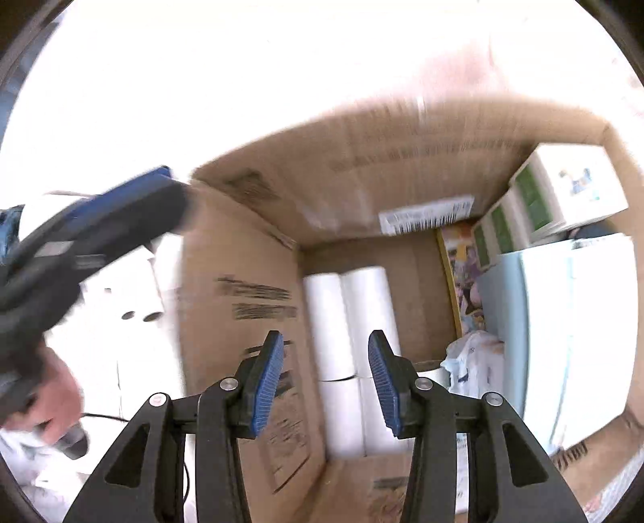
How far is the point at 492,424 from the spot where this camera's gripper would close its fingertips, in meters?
0.093

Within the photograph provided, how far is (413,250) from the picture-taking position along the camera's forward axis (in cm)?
26.4

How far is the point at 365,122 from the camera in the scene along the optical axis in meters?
0.109

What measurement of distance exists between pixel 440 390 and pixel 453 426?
18 millimetres

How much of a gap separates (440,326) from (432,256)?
78 mm

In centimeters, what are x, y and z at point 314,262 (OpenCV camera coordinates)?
(-1.1, -1.0, 28.3)

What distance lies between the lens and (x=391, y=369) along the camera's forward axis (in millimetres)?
86

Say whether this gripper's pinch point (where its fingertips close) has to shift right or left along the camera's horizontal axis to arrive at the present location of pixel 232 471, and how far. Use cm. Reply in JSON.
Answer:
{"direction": "left", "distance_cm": 2.6}

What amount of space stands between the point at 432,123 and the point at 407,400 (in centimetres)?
13.2

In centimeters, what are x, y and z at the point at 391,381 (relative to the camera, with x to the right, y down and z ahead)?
(2.4, 3.9, 8.0)

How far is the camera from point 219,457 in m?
0.049

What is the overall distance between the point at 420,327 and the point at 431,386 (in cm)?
19.0

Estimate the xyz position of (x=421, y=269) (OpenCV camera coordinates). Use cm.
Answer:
(10.7, -0.2, 25.9)

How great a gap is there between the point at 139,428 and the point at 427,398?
0.100 meters

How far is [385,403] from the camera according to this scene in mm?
81

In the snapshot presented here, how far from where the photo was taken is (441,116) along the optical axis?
103 mm

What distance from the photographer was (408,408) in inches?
2.69

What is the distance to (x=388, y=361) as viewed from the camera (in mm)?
90

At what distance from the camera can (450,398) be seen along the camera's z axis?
0.066 metres
